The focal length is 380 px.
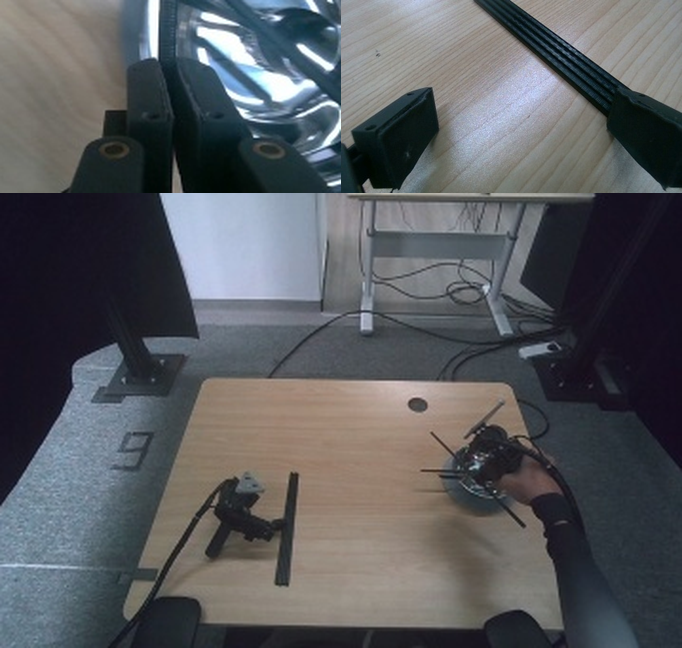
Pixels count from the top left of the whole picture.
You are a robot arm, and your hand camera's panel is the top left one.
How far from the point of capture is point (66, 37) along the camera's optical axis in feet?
0.628

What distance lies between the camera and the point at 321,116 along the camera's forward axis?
0.200 meters

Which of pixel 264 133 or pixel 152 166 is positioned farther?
pixel 264 133

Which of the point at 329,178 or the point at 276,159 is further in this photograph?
the point at 329,178

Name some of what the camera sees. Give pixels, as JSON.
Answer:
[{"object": "thin black rod", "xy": [321, 83]}]

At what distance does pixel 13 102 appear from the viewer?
0.628ft

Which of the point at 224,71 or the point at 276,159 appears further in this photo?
the point at 224,71

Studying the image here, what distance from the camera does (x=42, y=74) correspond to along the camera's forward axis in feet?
0.630

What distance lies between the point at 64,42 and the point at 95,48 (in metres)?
0.017

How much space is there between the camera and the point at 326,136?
192mm

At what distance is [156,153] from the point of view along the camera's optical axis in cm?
7.9

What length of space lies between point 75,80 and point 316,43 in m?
0.125

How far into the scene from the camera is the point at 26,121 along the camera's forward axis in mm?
194

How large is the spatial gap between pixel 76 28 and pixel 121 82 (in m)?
0.037

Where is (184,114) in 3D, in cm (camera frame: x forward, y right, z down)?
(8.7, 0.3, 0.4)

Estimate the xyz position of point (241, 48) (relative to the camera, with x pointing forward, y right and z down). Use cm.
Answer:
(20.2, 3.7, -2.5)

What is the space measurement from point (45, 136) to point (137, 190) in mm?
148

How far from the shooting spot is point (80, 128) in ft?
0.654
